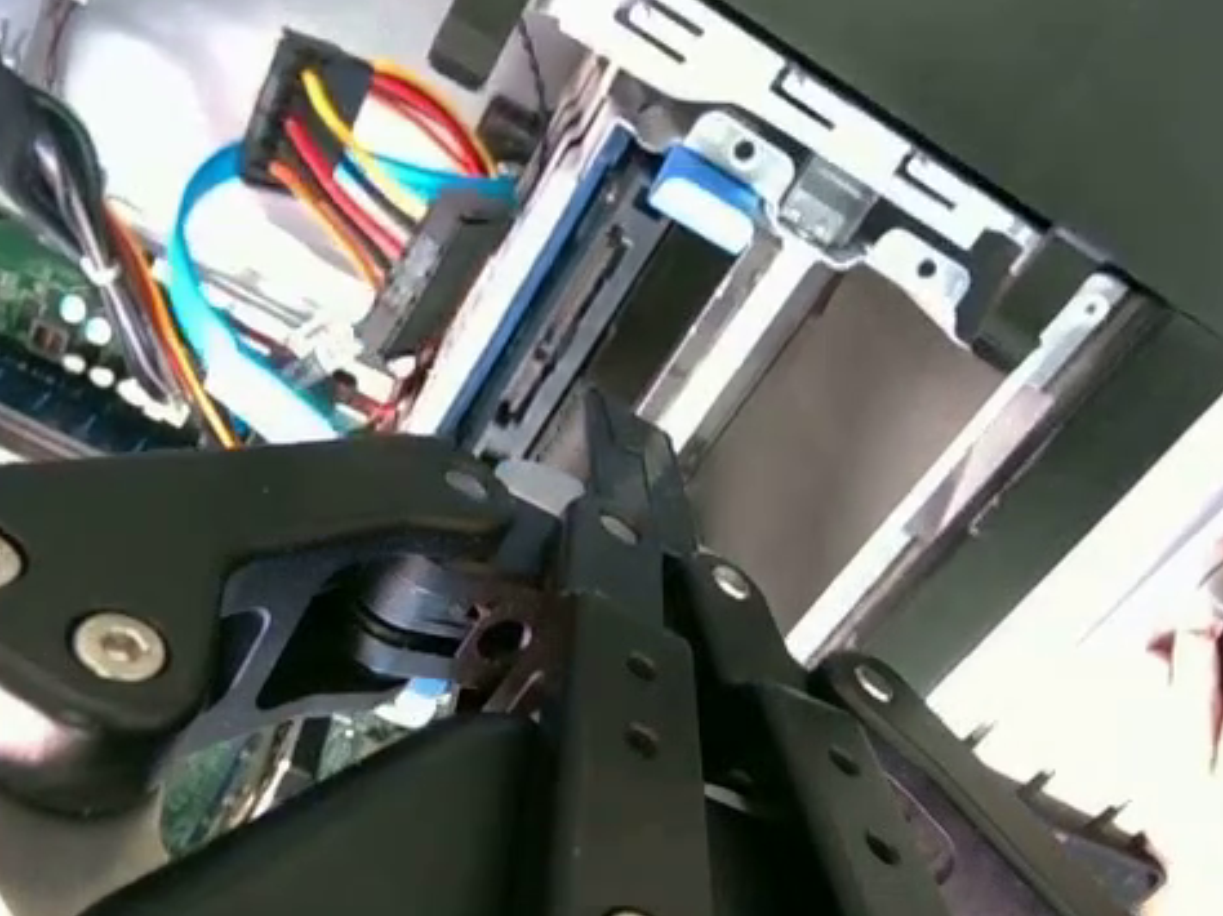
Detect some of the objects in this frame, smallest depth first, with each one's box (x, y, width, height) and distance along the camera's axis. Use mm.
black power connector: [356, 188, 157, 171], 130 mm
black power connector: [243, 28, 129, 163], 158 mm

